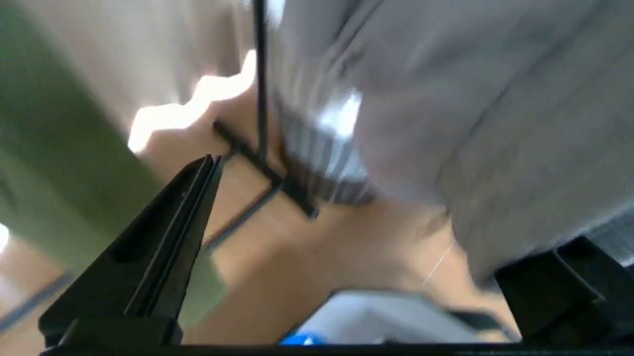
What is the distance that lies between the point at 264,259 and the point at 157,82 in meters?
0.482

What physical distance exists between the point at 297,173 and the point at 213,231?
0.806 ft

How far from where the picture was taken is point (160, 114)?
0.821 metres

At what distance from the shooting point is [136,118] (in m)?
0.766

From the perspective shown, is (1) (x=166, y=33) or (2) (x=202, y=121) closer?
(1) (x=166, y=33)

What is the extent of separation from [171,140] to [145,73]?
0.196 meters

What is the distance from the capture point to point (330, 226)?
2.646 feet

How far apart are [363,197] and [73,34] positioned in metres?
0.659

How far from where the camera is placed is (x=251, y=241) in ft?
2.504

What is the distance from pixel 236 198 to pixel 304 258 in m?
0.229

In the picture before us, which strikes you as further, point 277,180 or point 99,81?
point 277,180

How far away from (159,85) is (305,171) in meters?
0.400

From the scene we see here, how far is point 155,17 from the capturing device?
625mm

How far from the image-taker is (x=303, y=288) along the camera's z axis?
73.1 cm

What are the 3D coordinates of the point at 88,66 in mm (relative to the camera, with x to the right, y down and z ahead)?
(-423, -208, 592)

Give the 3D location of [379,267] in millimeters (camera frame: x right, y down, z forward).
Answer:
(159, 220, 781)

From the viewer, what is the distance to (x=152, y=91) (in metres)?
0.746

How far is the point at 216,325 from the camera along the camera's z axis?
2.193 ft

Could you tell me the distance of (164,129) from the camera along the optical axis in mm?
850

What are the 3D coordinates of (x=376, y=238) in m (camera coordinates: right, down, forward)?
(0.158, 0.156, 0.813)
